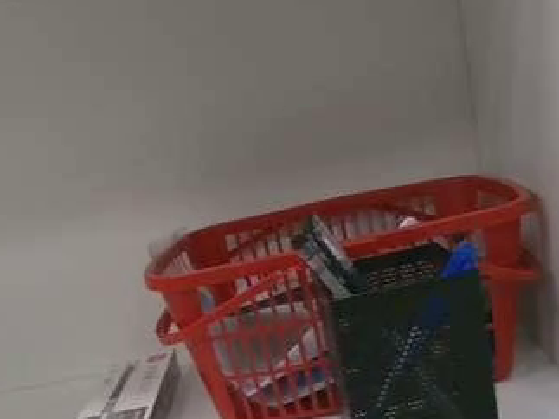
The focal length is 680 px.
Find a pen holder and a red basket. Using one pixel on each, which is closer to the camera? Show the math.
Pen holder: at (412, 348), depth ≈ 31.6 cm
Red basket: at (243, 302), depth ≈ 39.7 cm
Comparison: 31.6 < 39.7
Answer: pen holder
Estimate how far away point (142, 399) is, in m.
0.485
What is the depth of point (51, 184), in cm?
57.4
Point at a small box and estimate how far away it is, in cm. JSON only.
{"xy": [123, 414], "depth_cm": 46.3}
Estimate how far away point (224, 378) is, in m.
0.435
